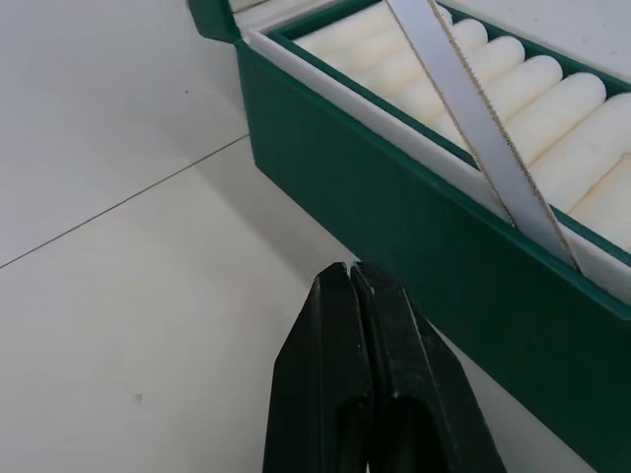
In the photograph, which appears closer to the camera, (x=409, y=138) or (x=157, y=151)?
(x=409, y=138)

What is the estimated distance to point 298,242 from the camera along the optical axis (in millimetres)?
149

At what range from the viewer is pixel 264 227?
0.503 feet

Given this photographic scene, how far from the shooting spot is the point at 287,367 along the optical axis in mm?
65

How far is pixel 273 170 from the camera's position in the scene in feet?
0.527

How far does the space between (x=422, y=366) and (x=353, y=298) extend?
0.77 inches

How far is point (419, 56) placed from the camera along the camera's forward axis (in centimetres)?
7.8

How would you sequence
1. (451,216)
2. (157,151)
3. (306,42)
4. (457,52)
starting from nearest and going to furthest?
1. (457,52)
2. (451,216)
3. (306,42)
4. (157,151)

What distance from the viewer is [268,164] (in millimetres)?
161

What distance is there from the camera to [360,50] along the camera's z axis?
0.125 metres

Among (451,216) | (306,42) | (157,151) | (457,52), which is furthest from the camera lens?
(157,151)

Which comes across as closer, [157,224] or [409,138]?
[409,138]

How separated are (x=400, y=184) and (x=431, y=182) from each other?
0.010 m

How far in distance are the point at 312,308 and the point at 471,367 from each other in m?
0.074

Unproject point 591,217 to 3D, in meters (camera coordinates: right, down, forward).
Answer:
(0.064, -0.004, 0.088)

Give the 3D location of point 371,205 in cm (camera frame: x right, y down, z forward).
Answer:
(1.8, -0.9, 12.1)

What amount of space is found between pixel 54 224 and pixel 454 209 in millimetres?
151

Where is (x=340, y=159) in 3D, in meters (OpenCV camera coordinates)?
(0.008, -0.024, 0.121)

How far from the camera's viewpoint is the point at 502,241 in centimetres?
8.7

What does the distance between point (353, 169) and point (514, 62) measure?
0.065 metres

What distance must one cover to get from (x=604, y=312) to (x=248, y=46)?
12.6cm

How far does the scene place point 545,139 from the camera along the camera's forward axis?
0.105m

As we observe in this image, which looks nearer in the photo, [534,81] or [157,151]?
[534,81]
